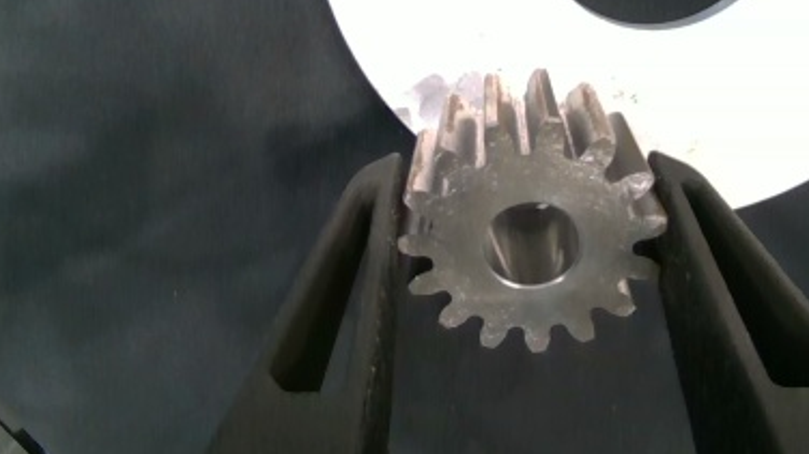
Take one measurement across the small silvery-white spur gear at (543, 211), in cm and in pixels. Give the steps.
Actual size ≈ 3.9 cm
Edges: (404, 195), (663, 226)
Apparent size = √((663 − 404)² + (226 − 195)²) = 261 px
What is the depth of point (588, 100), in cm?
11.8
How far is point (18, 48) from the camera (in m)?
0.159
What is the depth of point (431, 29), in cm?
13.9
